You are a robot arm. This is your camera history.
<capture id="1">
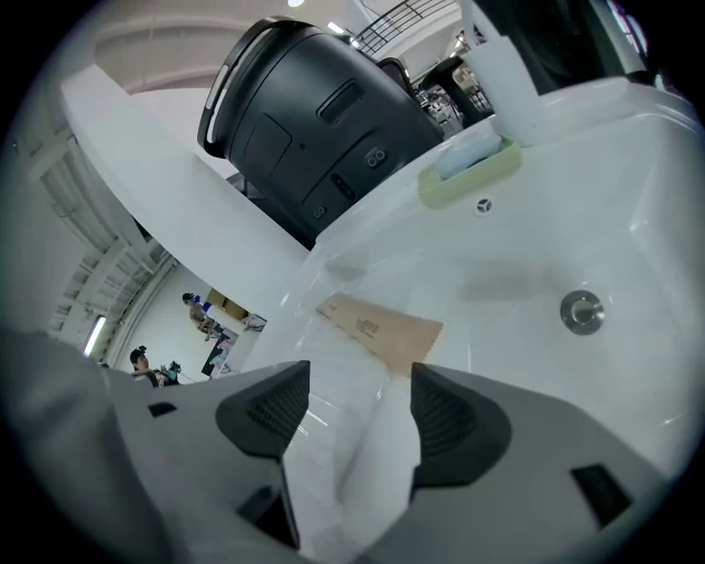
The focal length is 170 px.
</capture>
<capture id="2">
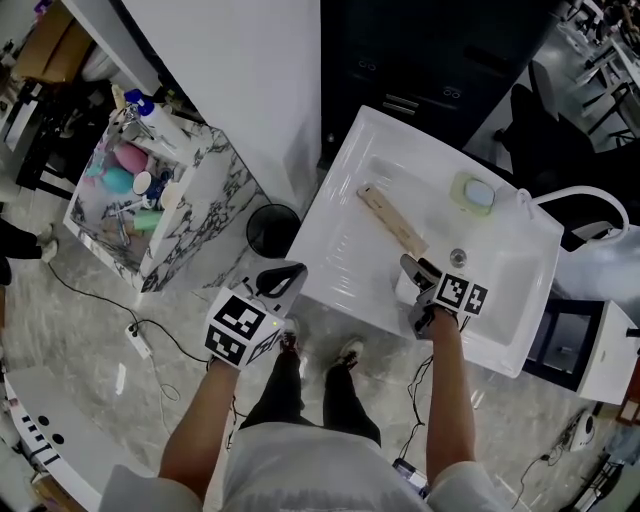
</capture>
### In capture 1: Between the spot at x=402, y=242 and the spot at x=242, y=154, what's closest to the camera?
The spot at x=402, y=242 is nearer.

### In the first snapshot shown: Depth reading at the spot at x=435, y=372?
2.8 in from the camera.

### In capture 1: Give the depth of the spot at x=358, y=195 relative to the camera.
Around 17.0 in.

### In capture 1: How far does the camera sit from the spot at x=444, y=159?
Close to 6.2 in.

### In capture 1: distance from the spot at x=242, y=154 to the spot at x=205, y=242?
I get 11.8 in.

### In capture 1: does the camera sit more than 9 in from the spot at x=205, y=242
yes

